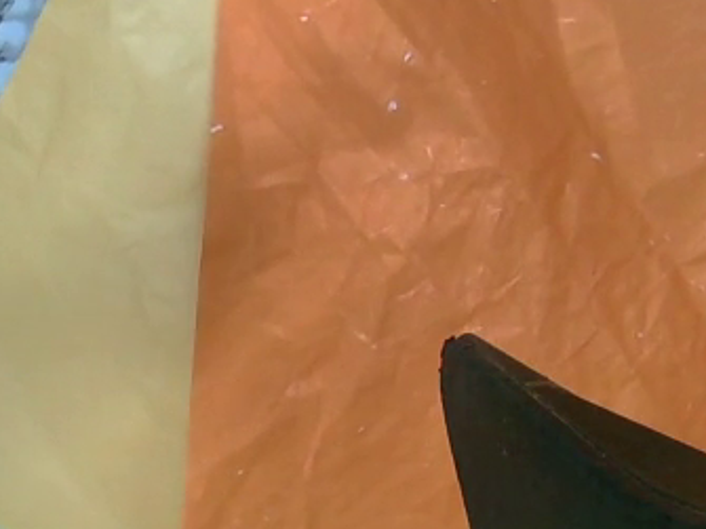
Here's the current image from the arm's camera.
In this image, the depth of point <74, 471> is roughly 30.3 cm.
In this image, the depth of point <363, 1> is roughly 23.3 cm.
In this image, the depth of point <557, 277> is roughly 26.4 cm.
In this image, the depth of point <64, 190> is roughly 24.9 cm.
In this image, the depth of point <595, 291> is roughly 26.8 cm.
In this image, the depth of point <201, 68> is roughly 22.8 cm.
